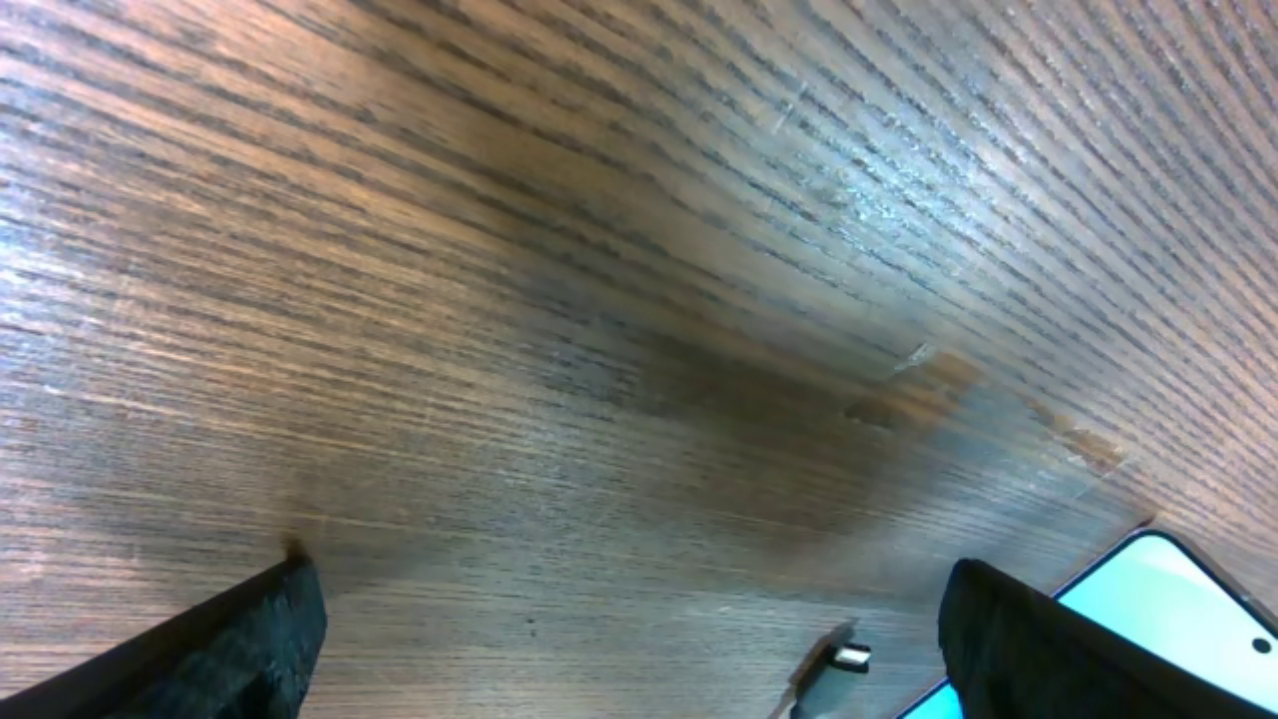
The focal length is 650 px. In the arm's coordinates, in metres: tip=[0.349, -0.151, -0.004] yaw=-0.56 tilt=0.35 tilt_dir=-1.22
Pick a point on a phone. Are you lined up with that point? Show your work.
Phone: pixel (1151, 590)
Going straight down, the gripper lands at: (608, 510)
Offset right in the picture ≈ 0.149 m
Offset up in the picture ≈ -0.070 m
Picture right, in the arm's axes = (cos(yaw), sin(yaw)) = (cos(-0.56), sin(-0.56)) = (0.847, -0.531)
Picture up, in the arm's axes = (-sin(yaw), cos(yaw)) = (0.531, 0.847)
Move = offset right · picture right + offset up · picture up = 0.149 · (0.847, -0.531) + (-0.070) · (0.531, 0.847) = (0.089, -0.138) m
New position = tip + move = (0.349, -0.151) + (0.089, -0.138) = (0.438, -0.289) m
Length of the move = √(0.089² + (-0.138)²) = 0.164 m
Lined up (within 0.02 m)? 0.164 ≥ 0.02, so no
